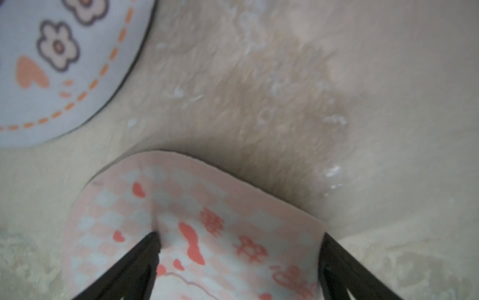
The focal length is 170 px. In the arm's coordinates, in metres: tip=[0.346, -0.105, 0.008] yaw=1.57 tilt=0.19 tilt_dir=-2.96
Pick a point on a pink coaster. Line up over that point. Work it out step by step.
Pink coaster: pixel (242, 243)
Where the gripper would land: (237, 245)
Offset right in the image: about 0.002 m
Offset up in the image: about 0.011 m
Image right, in the arm's axes = (cos(yaw), sin(yaw)) = (cos(1.57), sin(1.57)) = (0.001, 1.000)
Image up, in the arm's axes = (-sin(yaw), cos(yaw)) = (-1.000, 0.001)
Move = offset right * image right + offset up * image up = 0.002 * (0.001, 1.000) + 0.011 * (-1.000, 0.001) = (-0.011, 0.002) m
New position = tip + move = (0.346, -0.105) + (-0.011, 0.002) = (0.335, -0.103) m
Distance to move = sqrt((-0.011)^2 + 0.002^2) = 0.011 m
Lined up before moving (within 0.02 m)? 0.011 < 0.02, so yes
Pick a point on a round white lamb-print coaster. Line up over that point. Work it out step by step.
Round white lamb-print coaster: pixel (70, 44)
Where the gripper would land: (237, 245)
Offset right in the image: about -0.067 m
Offset up in the image: about 0.094 m
Image right, in the arm's axes = (cos(yaw), sin(yaw)) = (cos(1.57), sin(1.57)) = (0.001, 1.000)
Image up, in the arm's axes = (-sin(yaw), cos(yaw)) = (-1.000, 0.001)
Move = offset right * image right + offset up * image up = -0.067 * (0.001, 1.000) + 0.094 * (-1.000, 0.001) = (-0.094, -0.067) m
New position = tip + move = (0.346, -0.105) + (-0.094, -0.067) = (0.252, -0.172) m
Distance to move = sqrt((-0.094)^2 + (-0.067)^2) = 0.115 m
Lined up before moving (within 0.02 m)? 0.115 >= 0.02, so no
